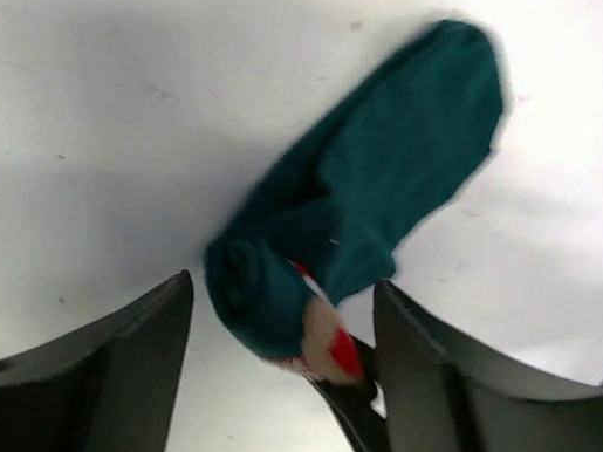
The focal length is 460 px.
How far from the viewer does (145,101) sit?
5.67 inches

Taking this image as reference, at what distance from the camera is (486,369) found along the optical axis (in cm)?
7.7

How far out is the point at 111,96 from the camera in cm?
13.8

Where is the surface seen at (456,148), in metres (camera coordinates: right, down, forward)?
(0.075, -0.038, 0.222)

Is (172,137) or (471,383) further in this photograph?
(172,137)

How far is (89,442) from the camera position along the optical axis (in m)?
0.078

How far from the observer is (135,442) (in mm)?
100

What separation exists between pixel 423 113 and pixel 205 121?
0.097 metres

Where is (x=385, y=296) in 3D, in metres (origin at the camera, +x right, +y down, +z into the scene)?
(0.024, 0.020, 0.131)

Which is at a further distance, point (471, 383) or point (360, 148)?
point (360, 148)

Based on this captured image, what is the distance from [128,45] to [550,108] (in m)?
0.236

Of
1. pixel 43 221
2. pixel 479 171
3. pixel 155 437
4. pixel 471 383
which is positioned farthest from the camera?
pixel 479 171

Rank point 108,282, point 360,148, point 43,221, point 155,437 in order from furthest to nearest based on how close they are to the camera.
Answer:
point 360,148, point 108,282, point 43,221, point 155,437

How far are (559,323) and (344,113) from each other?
35.7 cm

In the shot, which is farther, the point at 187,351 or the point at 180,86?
the point at 187,351

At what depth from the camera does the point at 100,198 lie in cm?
14.9

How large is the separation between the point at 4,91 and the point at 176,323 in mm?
79

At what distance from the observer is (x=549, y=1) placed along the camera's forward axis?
8.85 inches

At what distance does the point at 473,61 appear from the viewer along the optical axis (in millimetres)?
203

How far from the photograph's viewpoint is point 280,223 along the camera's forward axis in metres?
0.179

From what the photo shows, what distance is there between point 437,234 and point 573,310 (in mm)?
263

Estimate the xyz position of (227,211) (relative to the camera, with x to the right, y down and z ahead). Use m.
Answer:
(-0.029, -0.006, 0.178)

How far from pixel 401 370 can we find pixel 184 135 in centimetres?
10.2
